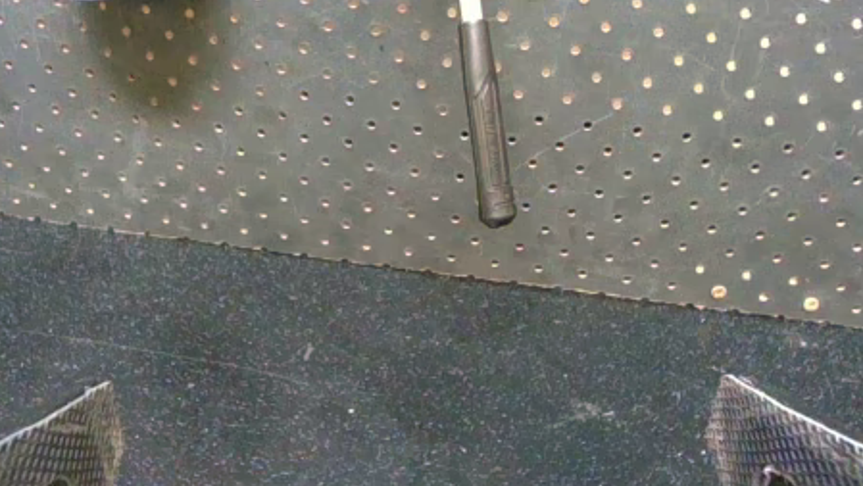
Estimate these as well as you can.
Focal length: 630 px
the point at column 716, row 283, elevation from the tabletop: 1.9 cm
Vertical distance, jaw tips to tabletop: 15.9 cm
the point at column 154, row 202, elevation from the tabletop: 2.4 cm
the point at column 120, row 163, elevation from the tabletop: 4.7 cm
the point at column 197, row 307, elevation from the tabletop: 0.0 cm
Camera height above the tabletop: 23.6 cm
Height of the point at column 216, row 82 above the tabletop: 10.5 cm
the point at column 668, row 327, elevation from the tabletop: 0.0 cm
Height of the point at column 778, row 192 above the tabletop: 7.9 cm
